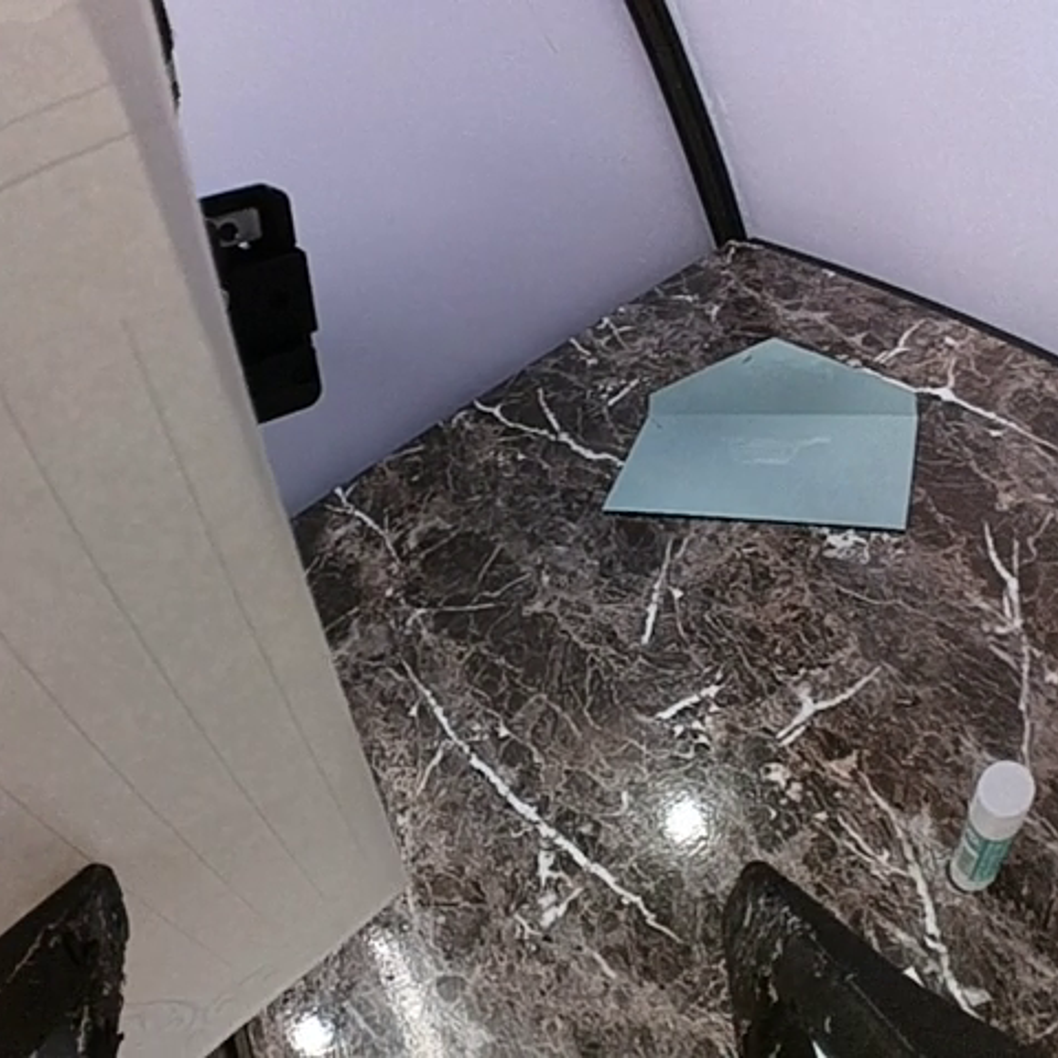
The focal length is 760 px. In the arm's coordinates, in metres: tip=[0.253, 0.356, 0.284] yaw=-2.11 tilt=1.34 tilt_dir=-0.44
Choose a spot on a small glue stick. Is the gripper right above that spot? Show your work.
Small glue stick: pixel (1003, 794)
Spot straight below the gripper: below the image
Error right in the image ≈ 0.146 m
Error up in the image ≈ 0.058 m
Image right, in the arm's axes = (cos(yaw), sin(yaw)) = (cos(-2.11), sin(-2.11)) = (-0.513, -0.858)
Image up, in the arm's axes = (-sin(yaw), cos(yaw)) = (0.858, -0.513)
Move = error right * image right + error up * image up = 0.146 * (-0.513, -0.858) + 0.058 * (0.858, -0.513) = (-0.025, -0.155) m
Goal = tip + move = (0.253, 0.356) + (-0.025, -0.155) = (0.228, 0.201) m
Distance to move = sqrt((-0.025)^2 + (-0.155)^2) = 0.157 m
Lined up (within 0.02 m)? 0.157 >= 0.02, so no
